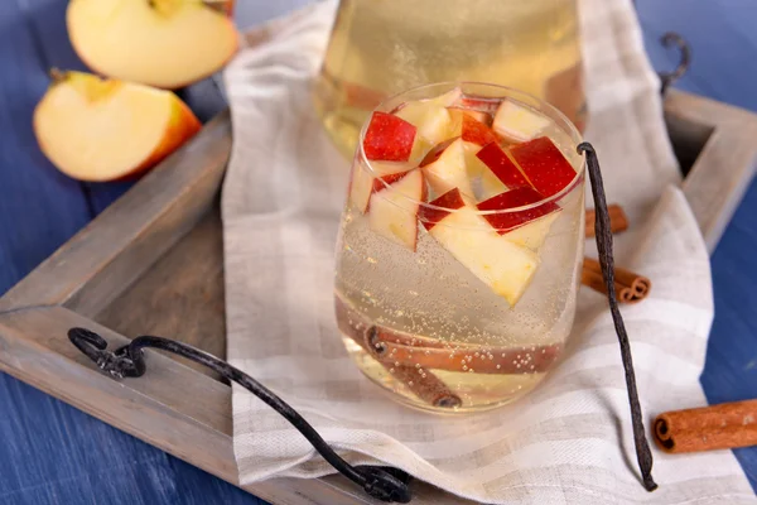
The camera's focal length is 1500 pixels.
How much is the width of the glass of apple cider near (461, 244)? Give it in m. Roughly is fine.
0.08
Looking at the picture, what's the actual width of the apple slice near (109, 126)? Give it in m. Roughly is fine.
0.04
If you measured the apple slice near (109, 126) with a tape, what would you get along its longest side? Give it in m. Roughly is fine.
0.07
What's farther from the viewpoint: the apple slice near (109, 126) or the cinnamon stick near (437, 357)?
apple slice
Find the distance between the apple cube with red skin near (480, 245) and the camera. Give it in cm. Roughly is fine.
47
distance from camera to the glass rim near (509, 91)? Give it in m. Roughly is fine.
0.52
